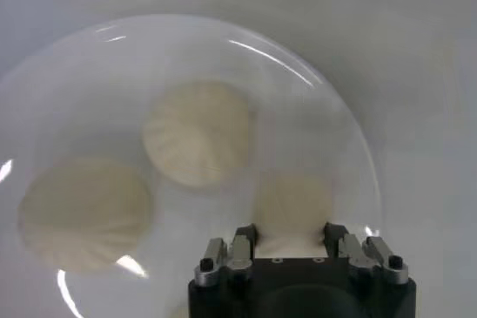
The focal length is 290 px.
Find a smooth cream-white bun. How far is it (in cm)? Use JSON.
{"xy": [85, 207], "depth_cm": 20.7}
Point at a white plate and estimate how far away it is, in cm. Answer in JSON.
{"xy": [77, 96], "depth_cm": 20.5}
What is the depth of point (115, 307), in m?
0.222
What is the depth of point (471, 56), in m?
0.291
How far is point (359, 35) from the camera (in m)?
0.265
